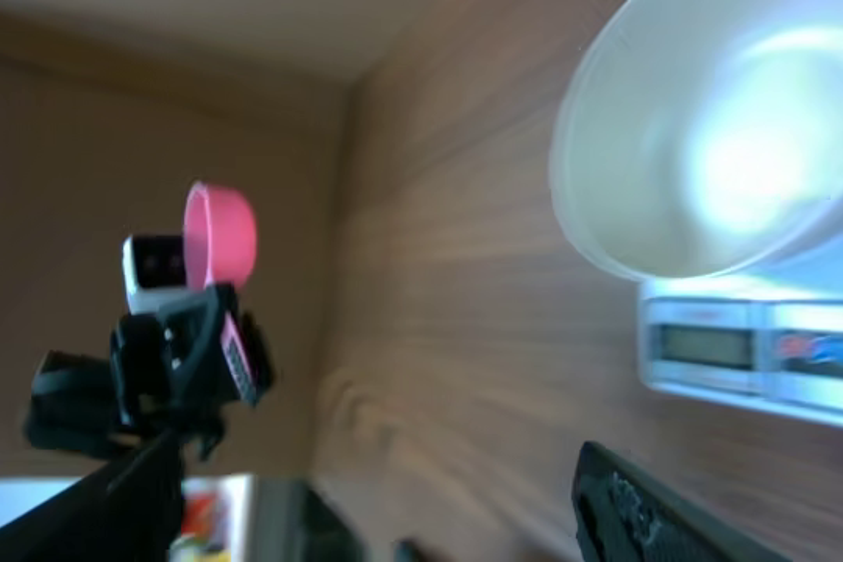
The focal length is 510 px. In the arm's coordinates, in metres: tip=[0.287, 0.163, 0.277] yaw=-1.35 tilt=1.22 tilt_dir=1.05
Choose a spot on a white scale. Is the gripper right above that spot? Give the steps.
White scale: at (761, 341)
Spot straight below the gripper: right of the image
Gap right in the image: about -0.066 m
Gap up in the image: about 0.051 m
Image right, in the arm's axes = (cos(yaw), sin(yaw)) = (cos(-1.35), sin(-1.35)) = (0.219, -0.976)
Image up, in the arm's axes = (-sin(yaw), cos(yaw)) = (0.976, 0.219)
Move = gap right * image right + gap up * image up = -0.066 * (0.219, -0.976) + 0.051 * (0.976, 0.219) = (0.035, 0.076) m
New position = tip + move = (0.287, 0.163) + (0.035, 0.076) = (0.322, 0.239) m
Distance to move = sqrt(0.035^2 + 0.076^2) = 0.084 m
Lined up (within 0.02 m)? 0.084 >= 0.02, so no
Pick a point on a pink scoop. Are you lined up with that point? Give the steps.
Pink scoop: at (219, 220)
Spot straight below the gripper: right of the image
Gap right in the image: about -0.199 m
Gap up in the image: about 0.118 m
Image right, in the arm's axes = (cos(yaw), sin(yaw)) = (cos(-1.35), sin(-1.35)) = (0.219, -0.976)
Image up, in the arm's axes = (-sin(yaw), cos(yaw)) = (0.976, 0.219)
Move = gap right * image right + gap up * image up = -0.199 * (0.219, -0.976) + 0.118 * (0.976, 0.219) = (0.072, 0.220) m
New position = tip + move = (0.287, 0.163) + (0.072, 0.220) = (0.359, 0.383) m
Distance to move = sqrt(0.072^2 + 0.220^2) = 0.231 m
Lined up (within 0.02 m)? 0.231 >= 0.02, so no
